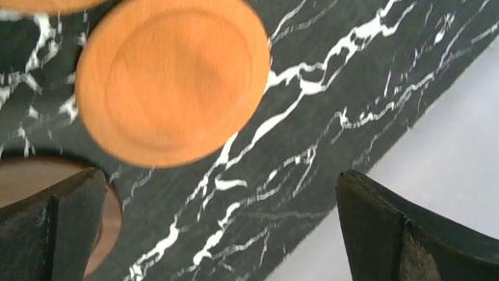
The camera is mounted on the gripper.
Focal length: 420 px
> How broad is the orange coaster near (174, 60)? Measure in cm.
I'd say 8.8 centimeters.
